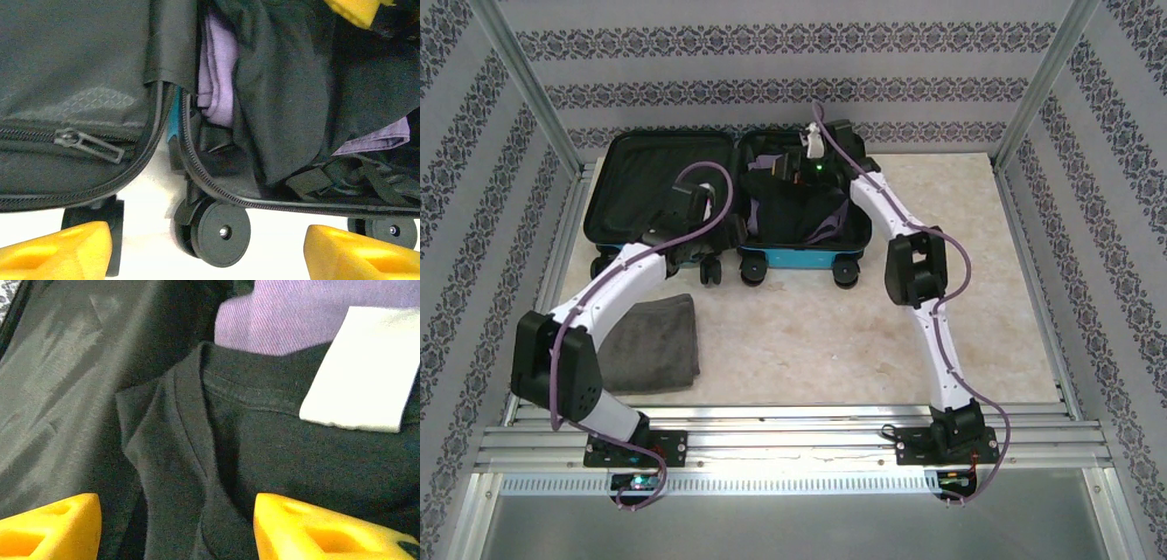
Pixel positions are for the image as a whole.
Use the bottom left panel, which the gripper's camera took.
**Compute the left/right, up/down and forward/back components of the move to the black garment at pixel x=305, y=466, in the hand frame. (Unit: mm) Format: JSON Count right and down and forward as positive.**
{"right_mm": 44, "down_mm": -2, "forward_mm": 17}

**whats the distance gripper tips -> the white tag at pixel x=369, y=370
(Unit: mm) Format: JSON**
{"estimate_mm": 76}

